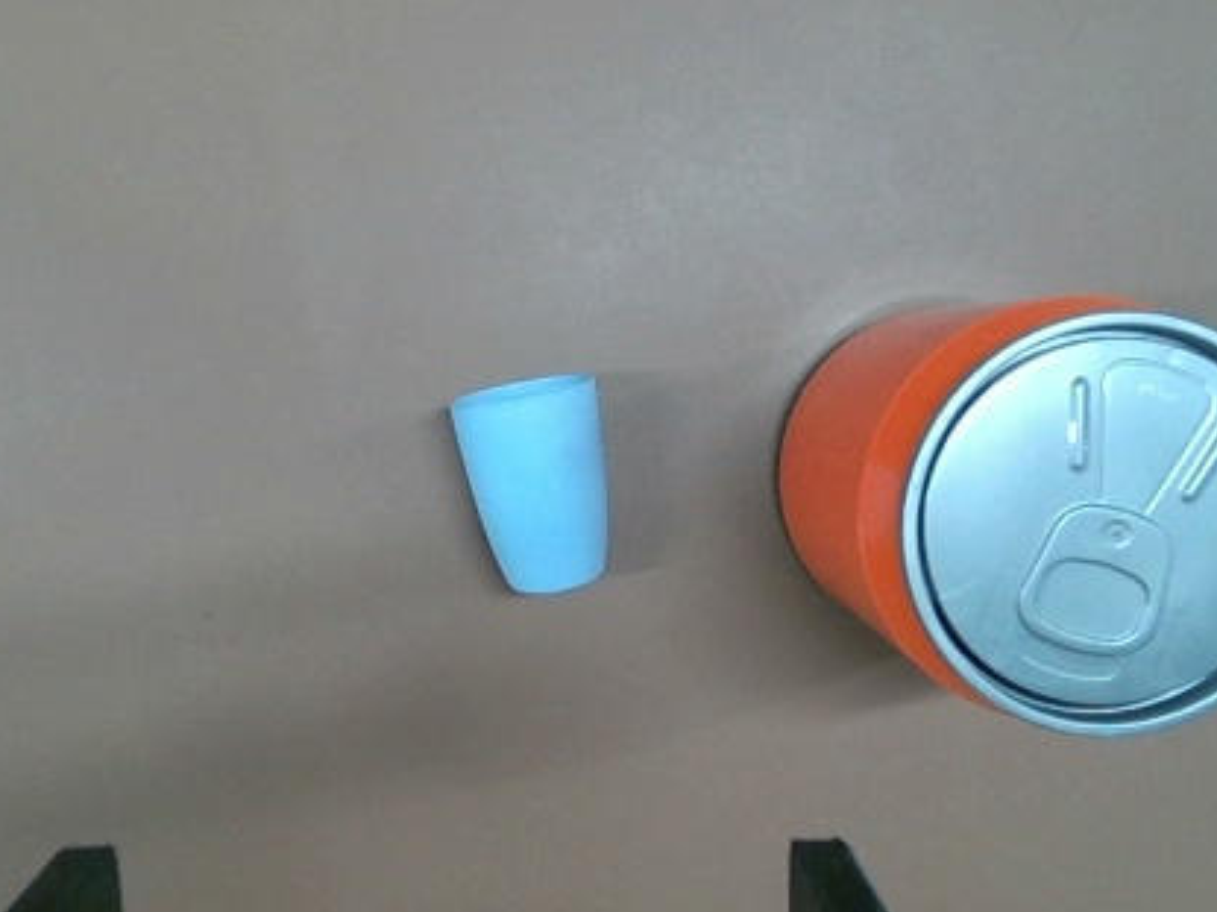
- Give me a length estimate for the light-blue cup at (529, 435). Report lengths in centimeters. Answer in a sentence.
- It's 11.2 centimeters long.
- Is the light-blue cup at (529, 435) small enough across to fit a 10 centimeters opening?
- Yes.
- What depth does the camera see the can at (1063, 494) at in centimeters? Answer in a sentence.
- I'd say 43.5 centimeters.
